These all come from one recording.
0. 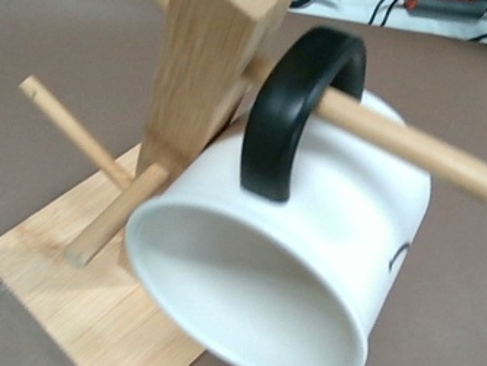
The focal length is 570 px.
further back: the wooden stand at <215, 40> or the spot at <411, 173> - the spot at <411, 173>
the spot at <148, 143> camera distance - 9.4 inches
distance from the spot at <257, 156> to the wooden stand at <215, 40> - 1.3 inches
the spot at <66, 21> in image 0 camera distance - 20.5 inches
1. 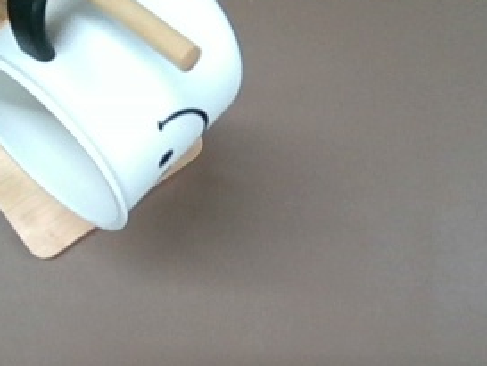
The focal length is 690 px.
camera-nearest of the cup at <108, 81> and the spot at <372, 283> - the cup at <108, 81>
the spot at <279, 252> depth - 22.1 inches
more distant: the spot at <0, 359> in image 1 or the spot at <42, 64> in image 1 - the spot at <0, 359> in image 1
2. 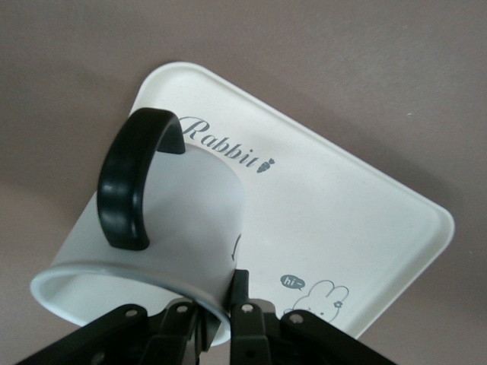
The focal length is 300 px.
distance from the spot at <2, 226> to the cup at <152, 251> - 9.0 inches
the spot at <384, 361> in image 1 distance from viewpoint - 22.1 inches
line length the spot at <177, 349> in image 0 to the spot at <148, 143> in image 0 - 9.3 inches
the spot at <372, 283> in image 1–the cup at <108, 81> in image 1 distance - 14.5 inches
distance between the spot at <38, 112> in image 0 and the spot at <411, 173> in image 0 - 14.2 inches
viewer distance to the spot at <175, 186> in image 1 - 21.9 inches
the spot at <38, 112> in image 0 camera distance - 19.1 inches
